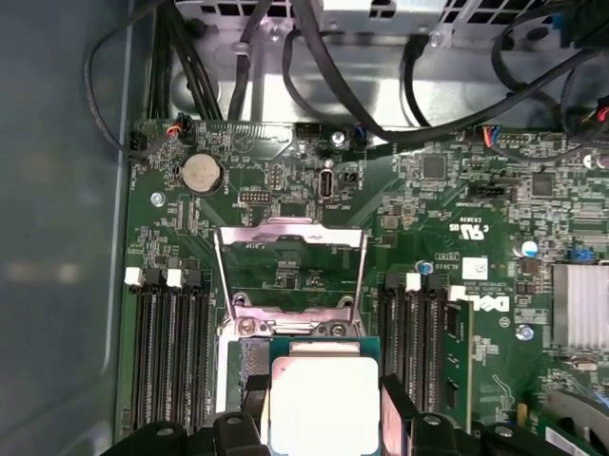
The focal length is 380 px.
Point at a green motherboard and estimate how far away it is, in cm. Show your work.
Location: (470, 232)
Edges: (128, 279), (573, 279)
Span in the image = 573 − 128 = 445 px
Physical span ≈ 22.0 cm
Depth = focal length × physical span / span in the image = 380 × 22.0 / 445 = 18.8 cm
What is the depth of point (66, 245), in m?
0.155
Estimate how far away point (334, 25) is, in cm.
13.0
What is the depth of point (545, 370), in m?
0.193
